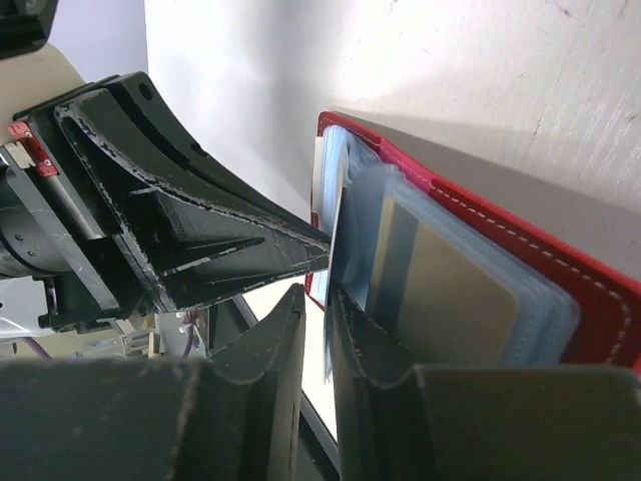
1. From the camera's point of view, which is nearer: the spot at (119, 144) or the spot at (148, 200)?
spot at (119, 144)
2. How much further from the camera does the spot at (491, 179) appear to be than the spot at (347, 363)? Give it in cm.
4.3
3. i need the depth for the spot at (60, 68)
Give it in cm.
15.9
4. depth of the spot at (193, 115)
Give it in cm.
38.6
